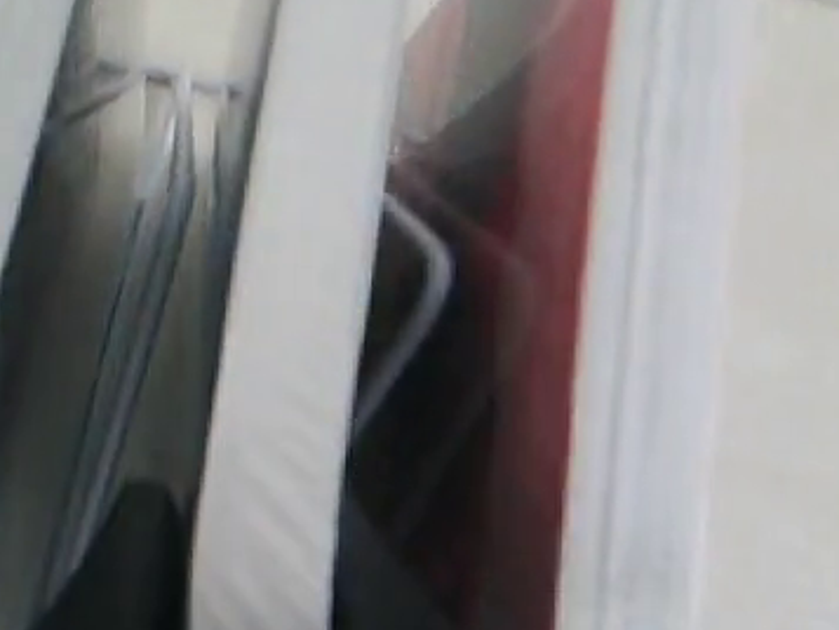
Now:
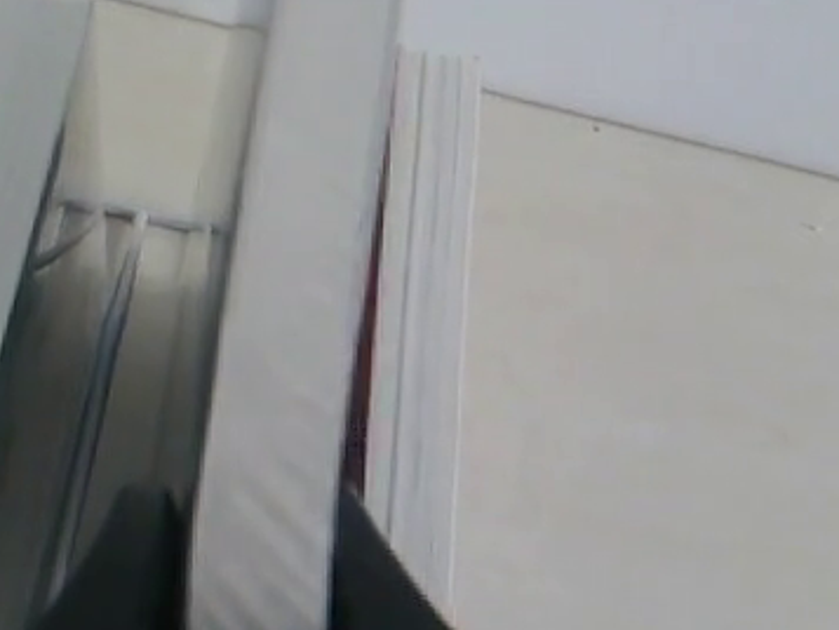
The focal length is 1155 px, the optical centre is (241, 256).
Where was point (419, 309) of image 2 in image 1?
[657, 185]
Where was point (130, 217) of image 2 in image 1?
[168, 81]
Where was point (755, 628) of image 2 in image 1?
out of view
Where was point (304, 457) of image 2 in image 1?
moved
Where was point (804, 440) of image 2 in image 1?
out of view
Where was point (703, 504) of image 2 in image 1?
out of view
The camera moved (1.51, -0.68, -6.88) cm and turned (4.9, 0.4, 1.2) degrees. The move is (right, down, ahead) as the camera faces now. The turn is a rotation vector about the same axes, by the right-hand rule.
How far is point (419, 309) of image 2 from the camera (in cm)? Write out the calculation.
Same point in image 1: (657, 185)
Lens distortion: small
Corrected for the turn = (657, 185) rotated by (-4.9, -0.4, -1.2) degrees = (647, 275)
Parallax in x = 647 - 419 = 228 px
Pixels from centre = 647 - 241 = 406 px
Depth = (focal length * move right - pixels from centre * move ahead) / parallax = (1155 * 1.51 - 406 * (-6.88)) / 228 = (1744.05 - (-2793.28)) / 228 = 4537.33 / 228 = 19.9 cm
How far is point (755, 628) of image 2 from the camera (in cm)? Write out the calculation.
Same point in image 1: out of view, so can't triangulate
Estimated depth ≈ 40.7 cm
